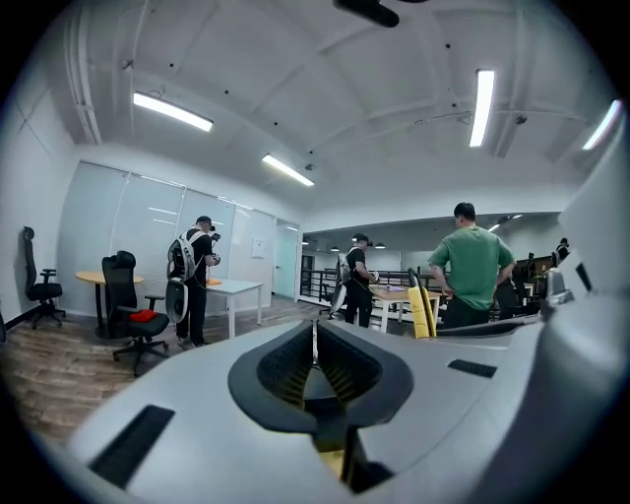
How far back is the spot at pixel (405,141) relative to the spot at pixel (435,311), as seen by the camera? (in feet) -> 2.3 ft.
need distance the spot at pixel (231,132) to the spot at pixel (207,164)
(in feet) -> 2.7 ft.
Compute the depth of the spot at pixel (245,224) in camera coordinates. (in feet) -> 10.5 ft.
What's the depth of the spot at pixel (231,132) in this frame? (in feet) -> 7.5 ft.
Let me know the depth of the spot at pixel (207,164). (in feet) -> 8.0 ft.
